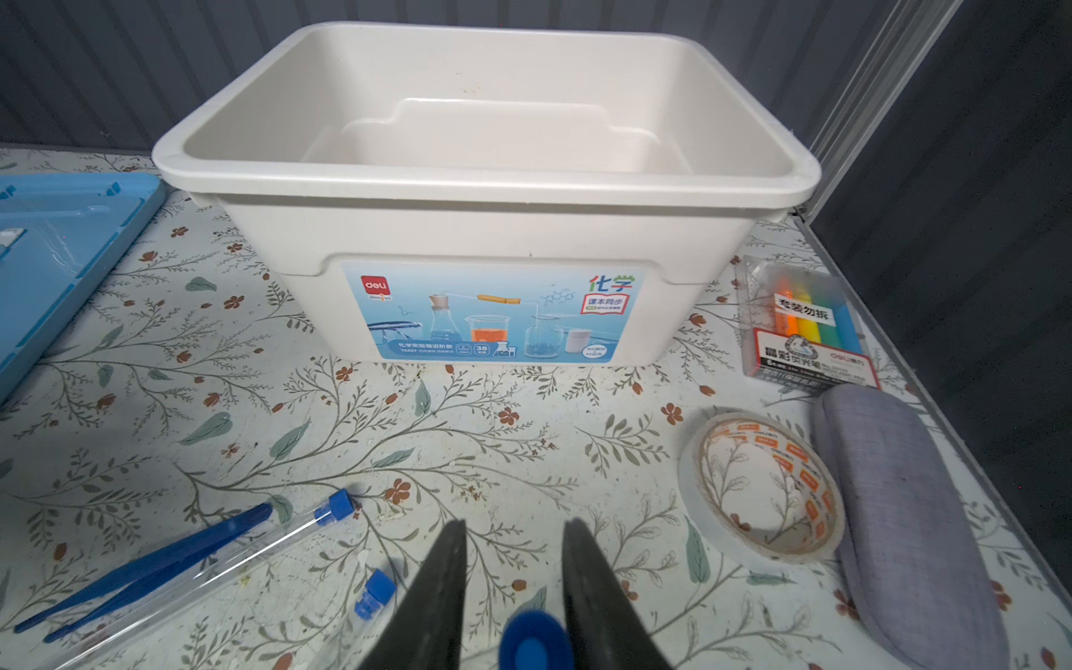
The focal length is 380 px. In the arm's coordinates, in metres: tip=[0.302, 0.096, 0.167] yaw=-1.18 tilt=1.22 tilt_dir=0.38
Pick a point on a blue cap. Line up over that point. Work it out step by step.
Blue cap: at (534, 647)
Where the gripper would land: (503, 627)
Offset right in the image ≈ 0.005 m
Offset up in the image ≈ -0.020 m
Image right, in the arm's axes = (cos(yaw), sin(yaw)) = (cos(-1.18), sin(-1.18)) = (0.381, -0.925)
Image up, in the arm's axes = (-sin(yaw), cos(yaw)) = (0.925, 0.381)
Move = offset right × image right + offset up × image up = 0.005 × (0.381, -0.925) + (-0.020) × (0.925, 0.381) = (-0.017, -0.012) m
Goal = tip + move = (0.302, 0.096) + (-0.017, -0.012) = (0.285, 0.084) m
Distance to move = √((-0.017)² + (-0.012)²) = 0.021 m
Lined up before moving (within 0.02 m)? 0.021 ≥ 0.02, so no
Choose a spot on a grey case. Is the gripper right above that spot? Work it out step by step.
Grey case: at (917, 578)
Where the gripper would land: (503, 627)
Offset right in the image ≈ 0.220 m
Offset up in the image ≈ 0.014 m
Image right, in the arm's axes = (cos(yaw), sin(yaw)) = (cos(-1.18), sin(-1.18)) = (0.381, -0.925)
Image up, in the arm's axes = (-sin(yaw), cos(yaw)) = (0.925, 0.381)
Move = offset right × image right + offset up × image up = 0.220 × (0.381, -0.925) + 0.014 × (0.925, 0.381) = (0.097, -0.198) m
Goal = tip + move = (0.302, 0.096) + (0.097, -0.198) = (0.399, -0.102) m
Distance to move = √(0.097² + (-0.198)²) = 0.220 m
Lined up (within 0.02 m)? 0.220 ≥ 0.02, so no
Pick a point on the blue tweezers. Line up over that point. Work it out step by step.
Blue tweezers: at (147, 573)
Where the gripper would land: (503, 627)
Offset right in the image ≈ -0.194 m
Offset up in the image ≈ 0.022 m
Image right, in the arm's axes = (cos(yaw), sin(yaw)) = (cos(-1.18), sin(-1.18)) = (0.381, -0.925)
Image up, in the arm's axes = (-sin(yaw), cos(yaw)) = (0.925, 0.381)
Move = offset right × image right + offset up × image up = -0.194 × (0.381, -0.925) + 0.022 × (0.925, 0.381) = (-0.054, 0.188) m
Goal = tip + move = (0.302, 0.096) + (-0.054, 0.188) = (0.248, 0.284) m
Distance to move = √((-0.054)² + 0.188²) = 0.196 m
Lined up before moving (within 0.02 m)? 0.196 ≥ 0.02, so no
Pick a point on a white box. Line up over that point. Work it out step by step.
White box: at (589, 203)
Where the gripper would land: (503, 627)
Offset right in the image ≈ 0.037 m
Offset up in the image ≈ 0.130 m
Image right, in the arm's axes = (cos(yaw), sin(yaw)) = (cos(-1.18), sin(-1.18)) = (0.381, -0.925)
Image up, in the arm's axes = (-sin(yaw), cos(yaw)) = (0.925, 0.381)
Move = offset right × image right + offset up × image up = 0.037 × (0.381, -0.925) + 0.130 × (0.925, 0.381) = (0.134, 0.015) m
Goal = tip + move = (0.302, 0.096) + (0.134, 0.015) = (0.436, 0.111) m
Distance to move = √(0.134² + 0.015²) = 0.135 m
Lined up before moving (within 0.02 m)? 0.135 ≥ 0.02, so no
